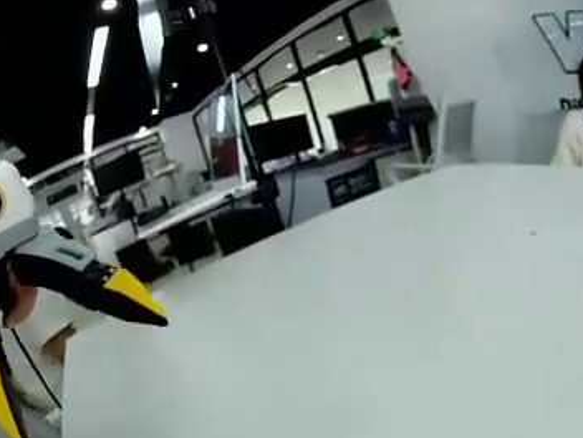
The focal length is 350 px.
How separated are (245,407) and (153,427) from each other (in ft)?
0.274

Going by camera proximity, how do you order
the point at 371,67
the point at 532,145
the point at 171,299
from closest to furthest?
the point at 171,299, the point at 532,145, the point at 371,67

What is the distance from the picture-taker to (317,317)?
33.7 centimetres

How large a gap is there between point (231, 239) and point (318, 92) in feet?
7.630

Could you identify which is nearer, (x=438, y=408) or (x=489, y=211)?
(x=438, y=408)

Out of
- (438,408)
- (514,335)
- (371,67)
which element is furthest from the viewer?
(371,67)

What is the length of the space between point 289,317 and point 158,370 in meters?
0.150

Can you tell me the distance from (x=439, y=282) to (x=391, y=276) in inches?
2.40

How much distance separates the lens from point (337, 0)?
3.002 m

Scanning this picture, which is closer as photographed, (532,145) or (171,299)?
(171,299)

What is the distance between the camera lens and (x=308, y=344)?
295 mm

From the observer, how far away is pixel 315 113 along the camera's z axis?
3970mm

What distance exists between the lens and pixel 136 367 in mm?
336

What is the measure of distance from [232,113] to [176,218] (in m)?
0.255

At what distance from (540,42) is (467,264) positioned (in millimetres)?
2053

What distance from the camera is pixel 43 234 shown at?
0.214 meters

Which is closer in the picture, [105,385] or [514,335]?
[514,335]

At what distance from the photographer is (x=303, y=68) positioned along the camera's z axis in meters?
3.881

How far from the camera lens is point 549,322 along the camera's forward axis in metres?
0.216

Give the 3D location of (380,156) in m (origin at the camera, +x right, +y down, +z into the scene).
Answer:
(0.552, -0.404, 2.152)

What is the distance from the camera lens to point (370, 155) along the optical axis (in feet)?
6.975

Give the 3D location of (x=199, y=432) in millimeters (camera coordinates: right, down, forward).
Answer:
(-69, 154, 217)

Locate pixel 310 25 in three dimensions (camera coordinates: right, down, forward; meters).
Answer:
(0.203, -2.112, 3.395)
